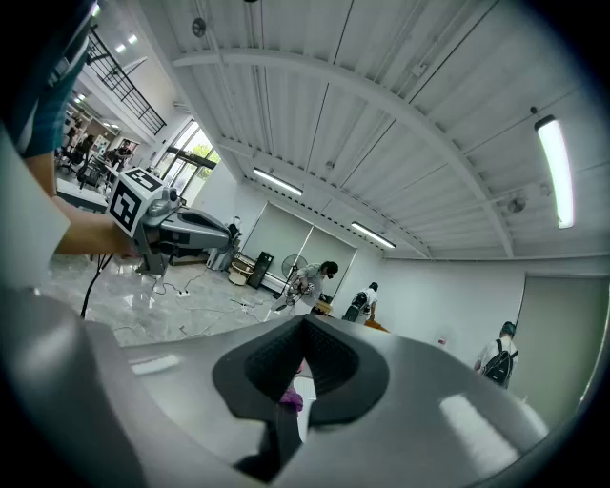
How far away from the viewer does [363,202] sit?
2.74m

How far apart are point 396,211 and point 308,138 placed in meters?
1.99

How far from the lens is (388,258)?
4.70m

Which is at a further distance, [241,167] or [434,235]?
[241,167]

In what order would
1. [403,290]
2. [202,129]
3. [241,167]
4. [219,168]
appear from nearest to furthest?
[202,129] → [403,290] → [241,167] → [219,168]

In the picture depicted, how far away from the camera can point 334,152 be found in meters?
1.90

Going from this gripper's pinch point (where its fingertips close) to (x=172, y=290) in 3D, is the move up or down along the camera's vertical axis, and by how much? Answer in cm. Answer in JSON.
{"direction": "down", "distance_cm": 68.0}

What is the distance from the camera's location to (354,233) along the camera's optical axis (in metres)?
4.84

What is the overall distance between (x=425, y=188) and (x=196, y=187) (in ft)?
22.41

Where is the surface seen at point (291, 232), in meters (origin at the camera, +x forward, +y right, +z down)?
(4.810, -0.432, -0.366)

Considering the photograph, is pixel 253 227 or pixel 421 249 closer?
pixel 421 249

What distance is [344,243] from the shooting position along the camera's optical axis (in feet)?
16.32

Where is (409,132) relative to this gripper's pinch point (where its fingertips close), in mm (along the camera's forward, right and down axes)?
(943, 1067, -1162)

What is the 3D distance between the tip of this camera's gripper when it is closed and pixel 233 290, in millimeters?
3598

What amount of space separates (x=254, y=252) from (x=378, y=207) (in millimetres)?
3850

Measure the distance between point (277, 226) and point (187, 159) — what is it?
476.6 cm

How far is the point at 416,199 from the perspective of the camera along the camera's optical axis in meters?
1.86

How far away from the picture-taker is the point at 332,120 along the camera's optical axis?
1.38m

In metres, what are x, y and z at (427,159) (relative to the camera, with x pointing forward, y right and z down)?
(1.187, 1.379, -0.933)

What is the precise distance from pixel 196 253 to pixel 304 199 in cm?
410.2

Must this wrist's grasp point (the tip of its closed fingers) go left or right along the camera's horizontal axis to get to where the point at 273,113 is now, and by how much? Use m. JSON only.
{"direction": "left", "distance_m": 0.424}

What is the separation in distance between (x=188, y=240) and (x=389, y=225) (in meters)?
3.34

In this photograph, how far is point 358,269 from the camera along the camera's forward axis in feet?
15.96

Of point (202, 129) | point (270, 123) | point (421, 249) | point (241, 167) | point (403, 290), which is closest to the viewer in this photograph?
point (270, 123)

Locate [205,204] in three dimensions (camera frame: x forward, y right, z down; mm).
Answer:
(4462, -3496, -1369)

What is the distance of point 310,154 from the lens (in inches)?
85.31
